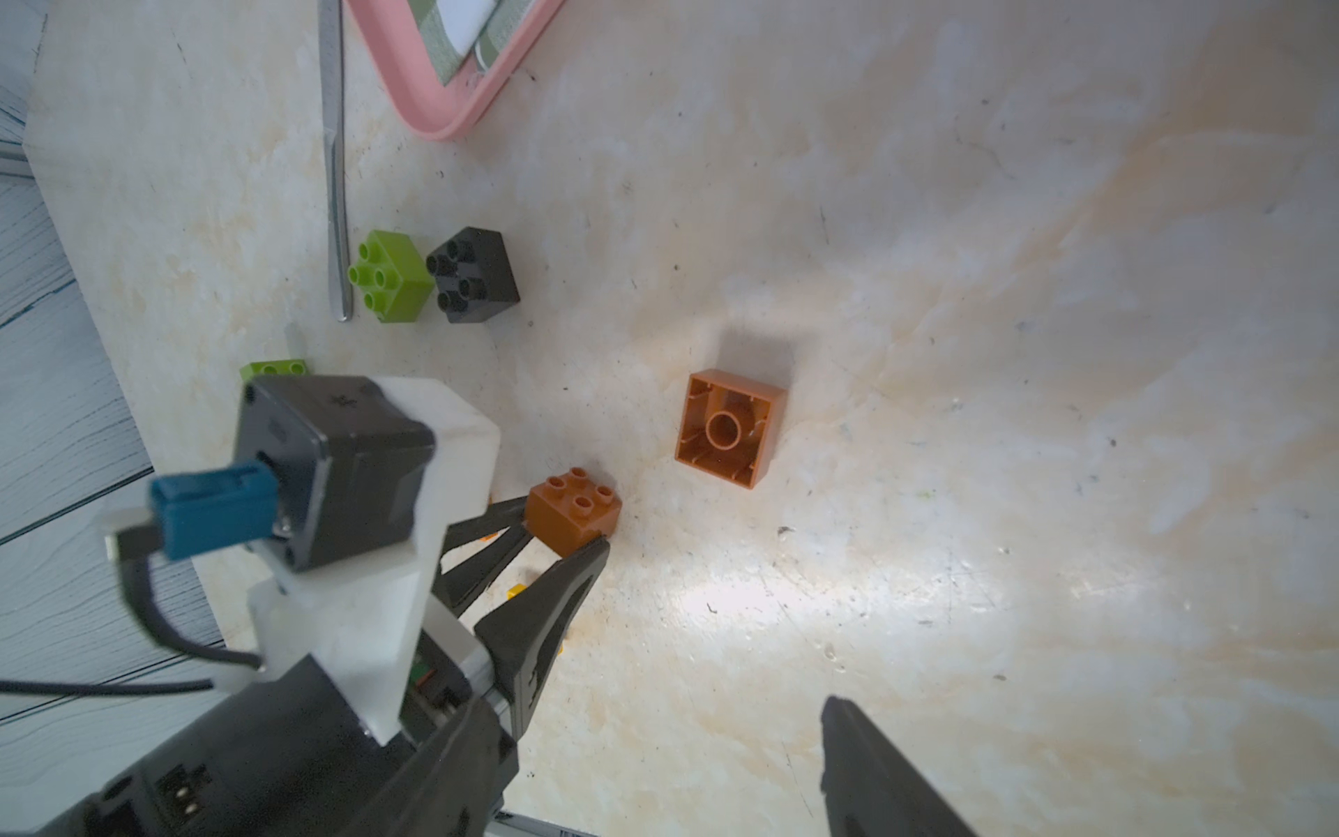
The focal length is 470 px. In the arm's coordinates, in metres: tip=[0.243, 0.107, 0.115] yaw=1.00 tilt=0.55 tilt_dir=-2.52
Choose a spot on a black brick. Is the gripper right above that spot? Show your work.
Black brick: pixel (475, 274)
Spot straight below the gripper: (796, 518)
Gap right in the image ~ -0.142 m
Gap up in the image ~ 0.086 m
Image right, in the arm's axes = (cos(yaw), sin(yaw)) = (cos(1.00), sin(1.00)) = (0.540, 0.841)
Image up, in the arm's axes = (-sin(yaw), cos(yaw)) = (-0.841, 0.540)
Move = gap right * image right + gap up * image up = -0.142 * (0.540, 0.841) + 0.086 * (-0.841, 0.540) = (-0.149, -0.073) m
Goal = tip + move = (0.243, 0.107) + (-0.149, -0.073) = (0.094, 0.034) m
Length of the move = sqrt((-0.149)**2 + (-0.073)**2) = 0.166 m
Lined up (within 0.02 m)? 0.166 >= 0.02, so no
